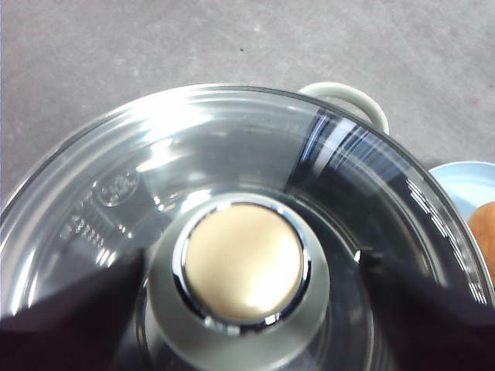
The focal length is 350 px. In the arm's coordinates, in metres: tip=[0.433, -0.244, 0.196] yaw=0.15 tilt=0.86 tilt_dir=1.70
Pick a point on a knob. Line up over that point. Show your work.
Knob: pixel (242, 265)
Where the gripper would land: (253, 256)
Offset right in the image ≈ -0.004 m
Offset up in the image ≈ -0.007 m
Image right, in the arm's axes = (cos(yaw), sin(yaw)) = (cos(0.15), sin(0.15)) = (0.989, 0.149)
Image up, in the arm's axes = (-sin(yaw), cos(yaw)) = (-0.149, 0.989)
Move = offset right * image right + offset up * image up = -0.004 * (0.989, 0.149) + (-0.007) * (-0.149, 0.989) = (-0.003, -0.008) m
New position = tip + move = (0.433, -0.244) + (-0.003, -0.008) = (0.430, -0.252) m
Distance to move = sqrt((-0.003)^2 + (-0.008)^2) = 0.009 m
Lined up before moving (within 0.02 m)? 0.009 < 0.02, so yes
